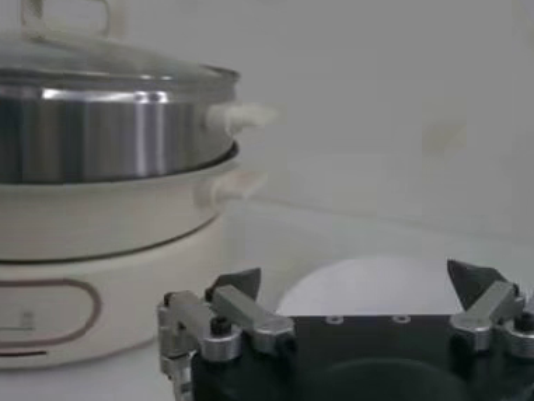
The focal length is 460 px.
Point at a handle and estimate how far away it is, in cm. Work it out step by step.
Pixel: (34, 30)
Opposite edges: (20, 10), (122, 10)
Size in pixels = 122 − 20 = 102 px
Physical size ≈ 8.8 cm
Distance from the camera = focal length × physical size / size in pixels = 460 × 8.8 / 102 = 39.7 cm
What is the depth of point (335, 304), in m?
0.464
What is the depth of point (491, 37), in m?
0.665
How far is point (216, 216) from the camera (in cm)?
42.6
